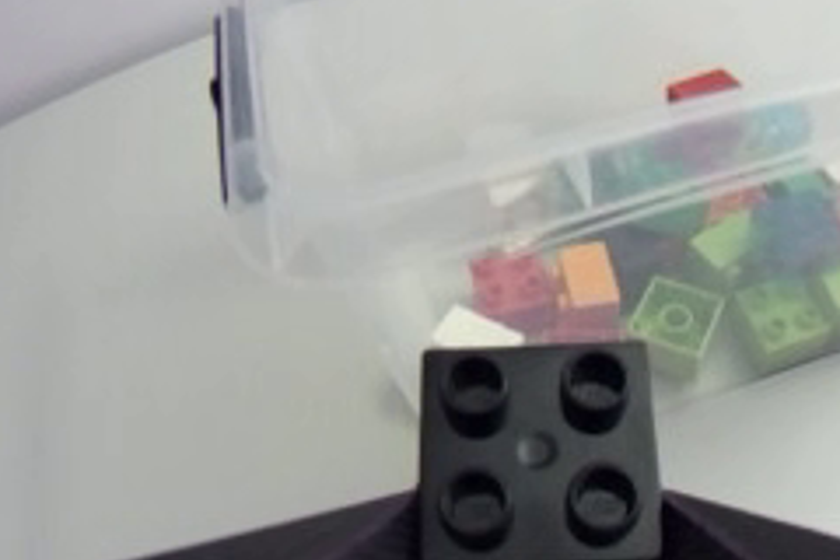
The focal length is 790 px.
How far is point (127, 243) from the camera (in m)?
0.396
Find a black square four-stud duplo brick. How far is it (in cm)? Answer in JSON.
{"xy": [544, 495], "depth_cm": 9.9}
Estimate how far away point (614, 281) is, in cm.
21.7
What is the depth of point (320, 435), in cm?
31.9
